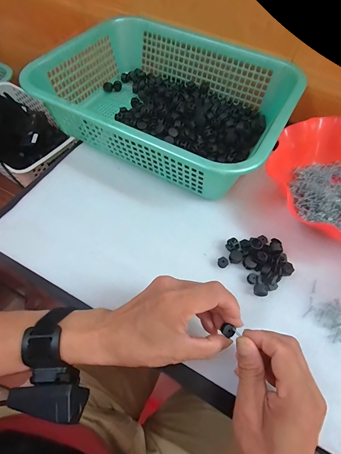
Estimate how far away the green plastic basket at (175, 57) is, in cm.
45.7
